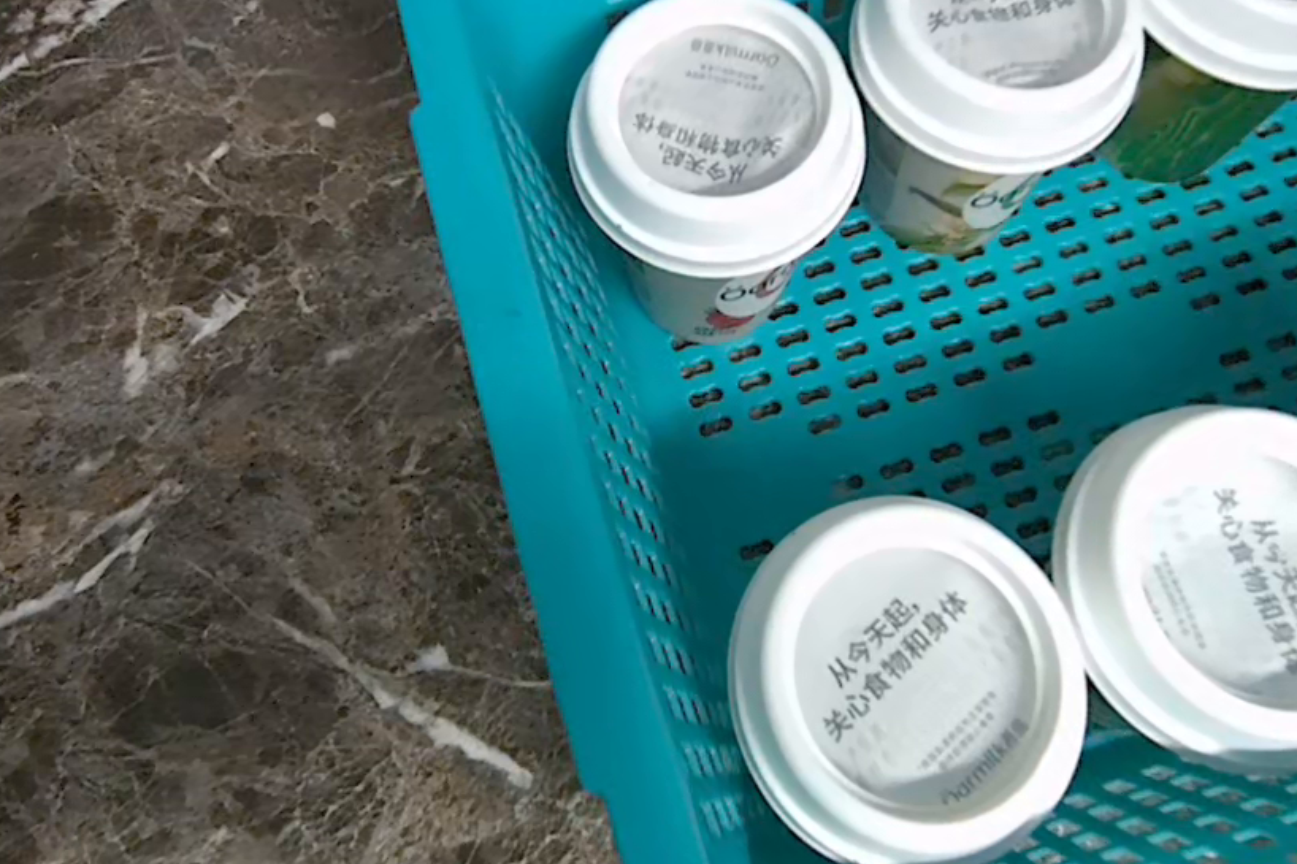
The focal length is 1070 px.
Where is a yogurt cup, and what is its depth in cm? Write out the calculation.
Pixel: (719, 116)
Edge pixels: (622, 253), (811, 20)
Size in the image = √((811 − 622)² + (253 − 20)²) = 300 px
Real size ≈ 7.1 cm
Depth = focal length × real size ÷ size in the image = 1070 × 7.1 ÷ 300 = 25.3 cm
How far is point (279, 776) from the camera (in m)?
0.287
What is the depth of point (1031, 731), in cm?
21.1
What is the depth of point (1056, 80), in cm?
26.3
